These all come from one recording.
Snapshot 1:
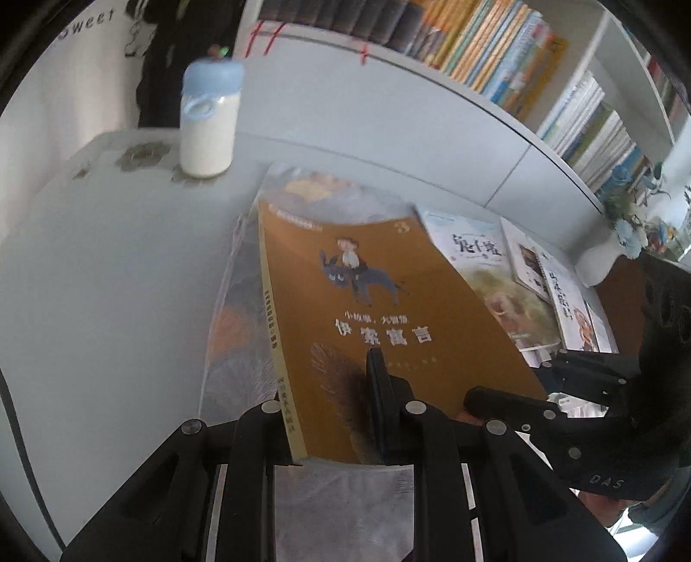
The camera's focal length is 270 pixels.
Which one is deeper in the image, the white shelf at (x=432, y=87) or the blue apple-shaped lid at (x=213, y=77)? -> The white shelf sits farther back.
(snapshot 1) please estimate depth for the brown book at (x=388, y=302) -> It's about 18.4 cm away.
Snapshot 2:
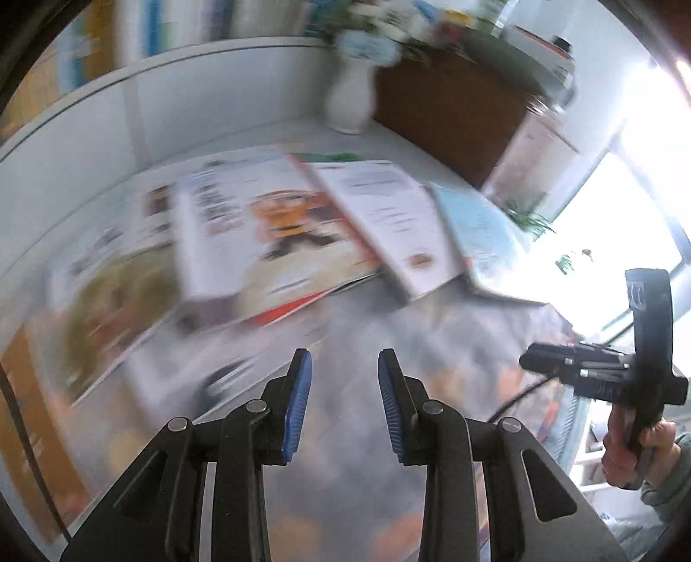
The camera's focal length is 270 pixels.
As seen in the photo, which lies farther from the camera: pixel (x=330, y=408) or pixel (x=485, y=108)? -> My answer is pixel (x=485, y=108).
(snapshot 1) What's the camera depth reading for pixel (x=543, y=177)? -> That's 37.8 cm.
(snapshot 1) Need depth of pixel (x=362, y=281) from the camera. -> Estimated at 19.2 cm.
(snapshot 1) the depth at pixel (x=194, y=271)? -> 18.2 cm or so.
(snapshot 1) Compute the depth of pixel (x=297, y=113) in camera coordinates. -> It's about 31.2 cm away.
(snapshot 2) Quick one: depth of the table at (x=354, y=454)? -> Around 17.7 cm.
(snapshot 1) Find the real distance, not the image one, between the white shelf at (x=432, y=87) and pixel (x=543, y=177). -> Estimated: 29.5 cm.
